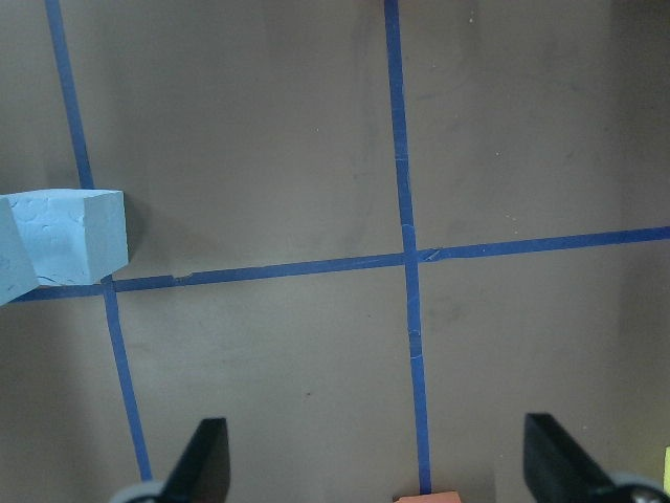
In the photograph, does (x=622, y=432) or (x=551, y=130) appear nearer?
(x=551, y=130)

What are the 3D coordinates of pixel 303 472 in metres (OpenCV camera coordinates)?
(-0.030, 0.195, 0.430)

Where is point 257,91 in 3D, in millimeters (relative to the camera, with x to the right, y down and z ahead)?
(-59, -118, 361)

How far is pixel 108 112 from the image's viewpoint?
0.367m

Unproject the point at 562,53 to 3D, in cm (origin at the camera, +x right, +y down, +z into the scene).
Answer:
(16.2, -14.2, 35.0)

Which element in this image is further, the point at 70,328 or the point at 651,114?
the point at 70,328

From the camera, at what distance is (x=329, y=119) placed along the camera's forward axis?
364mm

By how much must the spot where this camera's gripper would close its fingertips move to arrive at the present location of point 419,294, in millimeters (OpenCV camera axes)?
(54, -23, 232)

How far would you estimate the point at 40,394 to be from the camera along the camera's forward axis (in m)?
0.419

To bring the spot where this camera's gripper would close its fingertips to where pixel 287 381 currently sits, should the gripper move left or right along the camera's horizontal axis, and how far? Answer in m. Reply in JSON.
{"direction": "left", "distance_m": 0.054}

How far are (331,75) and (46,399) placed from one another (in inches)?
14.28

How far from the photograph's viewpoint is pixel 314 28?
35.0 centimetres

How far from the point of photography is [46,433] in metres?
0.428

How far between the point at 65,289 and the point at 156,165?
13.1cm

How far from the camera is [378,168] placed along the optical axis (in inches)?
14.61

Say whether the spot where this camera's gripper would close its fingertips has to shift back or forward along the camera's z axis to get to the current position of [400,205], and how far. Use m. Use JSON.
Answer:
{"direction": "forward", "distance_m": 0.217}

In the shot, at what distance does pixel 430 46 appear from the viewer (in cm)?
35.1

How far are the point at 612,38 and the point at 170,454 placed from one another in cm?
48.5

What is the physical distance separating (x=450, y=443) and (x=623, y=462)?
0.498 feet

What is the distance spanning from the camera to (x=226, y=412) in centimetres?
41.9

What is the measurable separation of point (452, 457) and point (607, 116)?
0.302m

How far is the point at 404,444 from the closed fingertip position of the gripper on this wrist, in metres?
0.287

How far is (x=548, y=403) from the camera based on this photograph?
410mm

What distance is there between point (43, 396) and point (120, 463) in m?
0.089

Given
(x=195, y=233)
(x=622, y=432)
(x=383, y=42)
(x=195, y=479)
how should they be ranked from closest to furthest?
(x=195, y=479) → (x=383, y=42) → (x=195, y=233) → (x=622, y=432)

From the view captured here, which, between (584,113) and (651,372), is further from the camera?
(651,372)

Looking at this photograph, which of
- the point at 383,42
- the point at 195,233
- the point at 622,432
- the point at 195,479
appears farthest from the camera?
the point at 622,432
